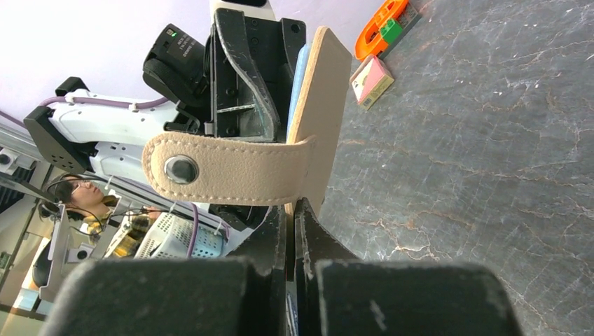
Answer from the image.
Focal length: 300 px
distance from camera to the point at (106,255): 83 cm
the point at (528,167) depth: 23 cm
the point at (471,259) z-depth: 24 cm
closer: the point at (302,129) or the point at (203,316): The point at (203,316)
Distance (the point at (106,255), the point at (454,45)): 94 cm
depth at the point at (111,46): 68 cm
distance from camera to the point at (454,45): 38 cm
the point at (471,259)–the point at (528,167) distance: 8 cm
